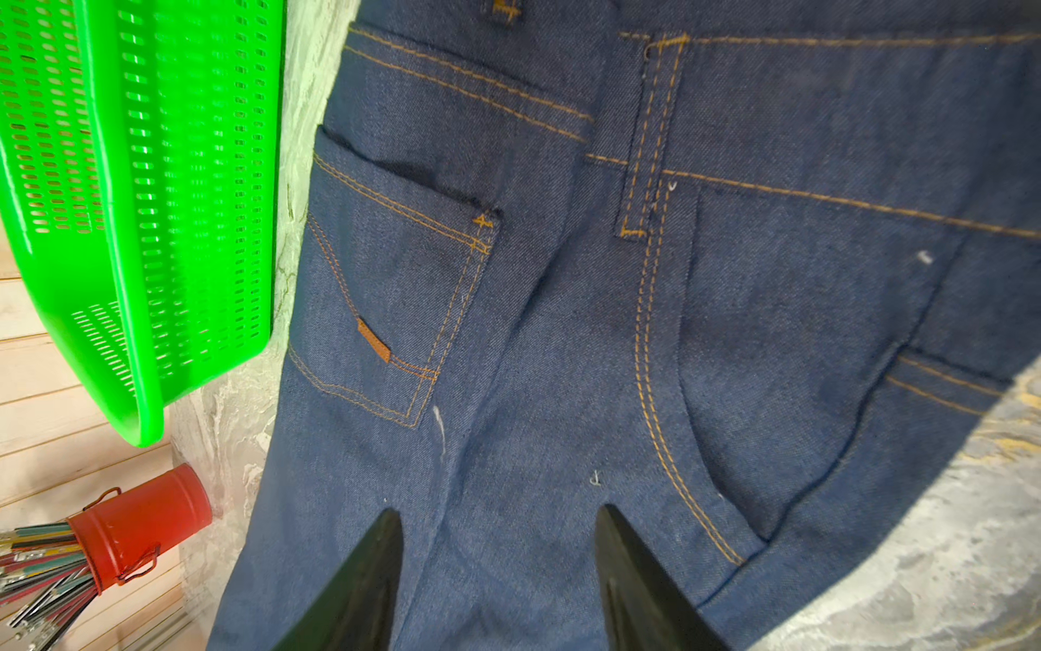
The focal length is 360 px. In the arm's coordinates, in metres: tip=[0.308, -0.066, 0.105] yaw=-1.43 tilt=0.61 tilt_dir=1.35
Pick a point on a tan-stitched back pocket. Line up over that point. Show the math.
Tan-stitched back pocket: at (394, 282)
Spot straight below the gripper: (589, 400)
Gap right in the image ≈ -0.098 m
Gap up in the image ≈ 0.041 m
Image right, in the arm's axes = (cos(yaw), sin(yaw)) = (cos(-1.43), sin(-1.43)) = (0.140, -0.990)
Image up, in the arm's axes = (-sin(yaw), cos(yaw)) = (0.990, 0.140)
Move = gap right × image right + gap up × image up = -0.098 × (0.140, -0.990) + 0.041 × (0.990, 0.140) = (0.027, 0.103) m
Target = tip + move = (0.308, -0.066) + (0.027, 0.103) = (0.335, 0.037) m
Distance to move = √(0.027² + 0.103²) = 0.106 m
Already lined up (within 0.02 m)? 0.106 ≥ 0.02, so no
